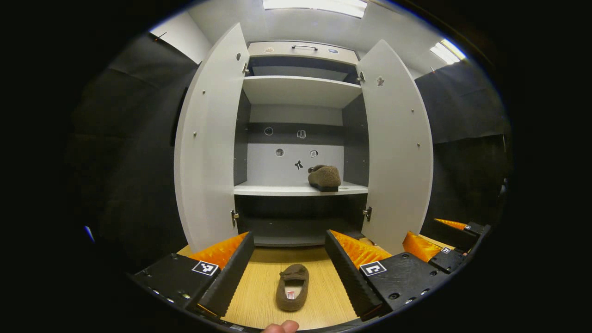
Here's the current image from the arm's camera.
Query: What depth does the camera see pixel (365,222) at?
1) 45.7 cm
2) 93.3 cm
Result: 1) 45.7 cm
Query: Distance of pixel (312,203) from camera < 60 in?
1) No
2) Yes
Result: 2) Yes
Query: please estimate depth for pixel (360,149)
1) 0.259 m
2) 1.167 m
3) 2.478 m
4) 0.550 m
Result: 4) 0.550 m
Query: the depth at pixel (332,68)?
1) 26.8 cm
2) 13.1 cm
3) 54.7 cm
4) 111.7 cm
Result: 3) 54.7 cm
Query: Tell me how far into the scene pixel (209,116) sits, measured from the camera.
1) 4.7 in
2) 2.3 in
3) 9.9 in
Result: 3) 9.9 in
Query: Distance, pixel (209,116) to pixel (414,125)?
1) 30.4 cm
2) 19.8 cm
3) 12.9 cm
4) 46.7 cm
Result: 4) 46.7 cm
